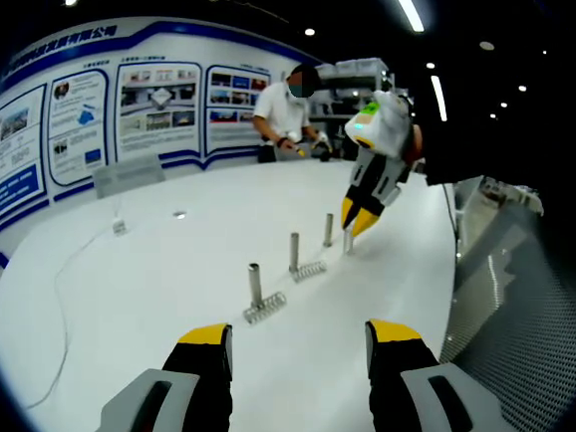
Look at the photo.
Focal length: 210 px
Looking at this photo, is point [294, 202] farther from the camera than point [183, 105]? Return a boolean. false
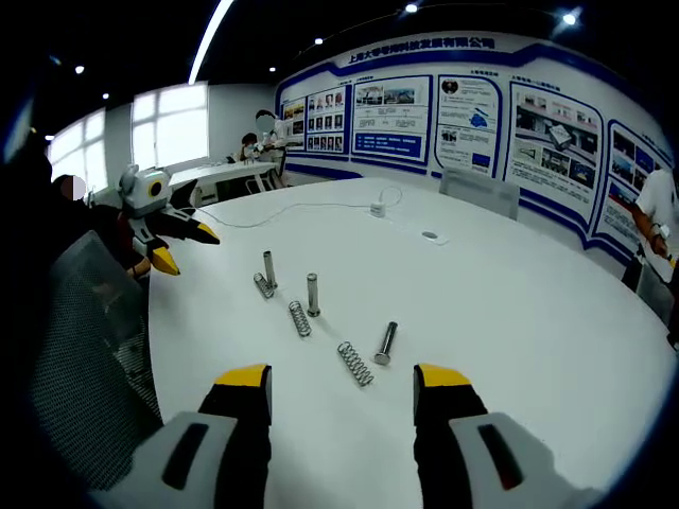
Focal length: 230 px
Looking at this photo, is point [328, 422] farther from the camera than point [311, 259]? Return a boolean. false
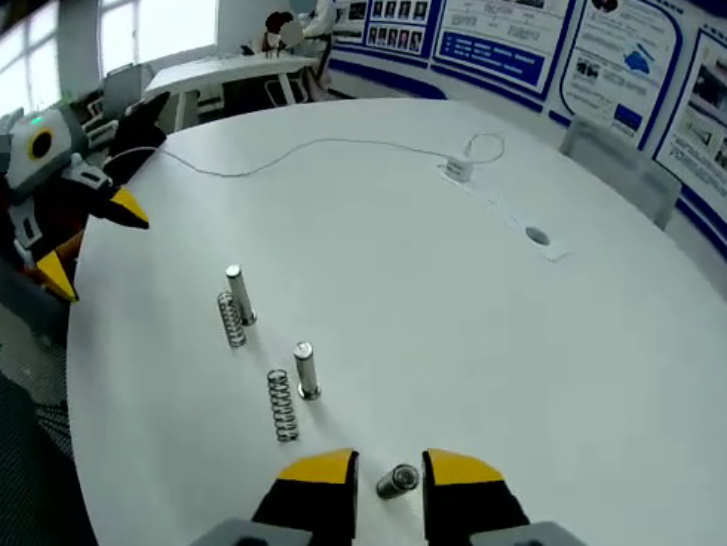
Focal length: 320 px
Looking at this photo, is point [614, 186] farther from the camera than point [162, 147]? Return a boolean. true
